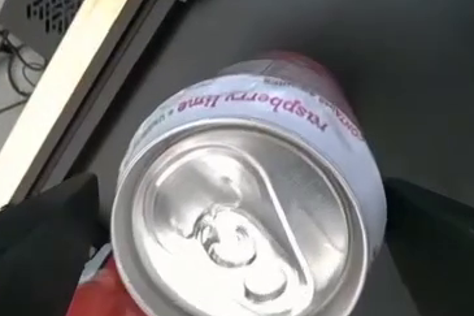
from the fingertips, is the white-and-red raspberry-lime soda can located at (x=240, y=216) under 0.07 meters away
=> Yes.
